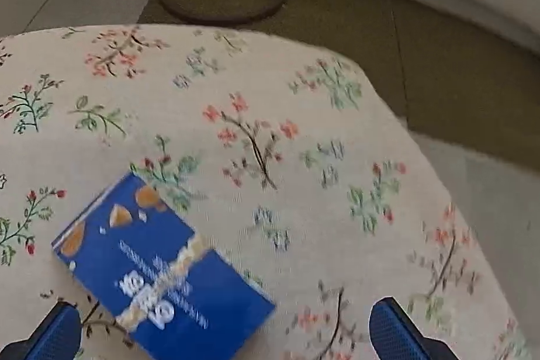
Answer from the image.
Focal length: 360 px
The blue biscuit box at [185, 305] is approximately 53 millimeters in width.
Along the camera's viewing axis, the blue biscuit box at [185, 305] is 153 millimeters out.
